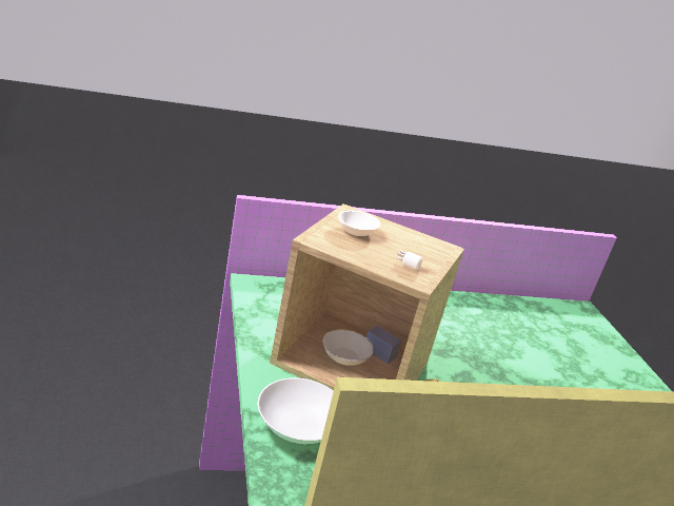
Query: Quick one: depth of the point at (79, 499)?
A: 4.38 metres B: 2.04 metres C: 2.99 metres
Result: B
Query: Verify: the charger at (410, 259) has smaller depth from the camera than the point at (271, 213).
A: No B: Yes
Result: B
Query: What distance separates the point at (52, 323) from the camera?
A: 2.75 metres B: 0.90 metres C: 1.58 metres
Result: A
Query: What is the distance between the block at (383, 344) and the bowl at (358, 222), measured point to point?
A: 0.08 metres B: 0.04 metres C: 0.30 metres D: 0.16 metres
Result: C
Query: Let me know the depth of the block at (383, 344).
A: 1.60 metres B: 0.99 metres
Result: A
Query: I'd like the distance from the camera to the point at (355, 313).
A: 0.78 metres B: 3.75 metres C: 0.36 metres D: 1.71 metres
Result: D
